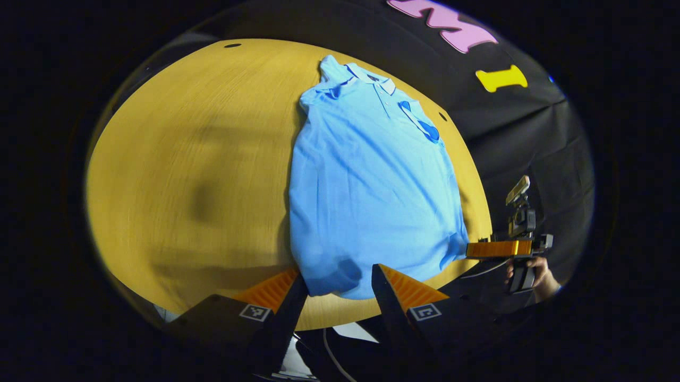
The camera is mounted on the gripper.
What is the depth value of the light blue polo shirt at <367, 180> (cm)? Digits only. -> 20.2
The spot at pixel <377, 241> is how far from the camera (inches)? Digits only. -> 7.0
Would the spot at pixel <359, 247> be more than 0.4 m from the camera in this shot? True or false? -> False
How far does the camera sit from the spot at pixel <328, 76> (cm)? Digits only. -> 25.4
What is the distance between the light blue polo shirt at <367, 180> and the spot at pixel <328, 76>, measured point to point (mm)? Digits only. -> 253
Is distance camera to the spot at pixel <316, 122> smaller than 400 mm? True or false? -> True
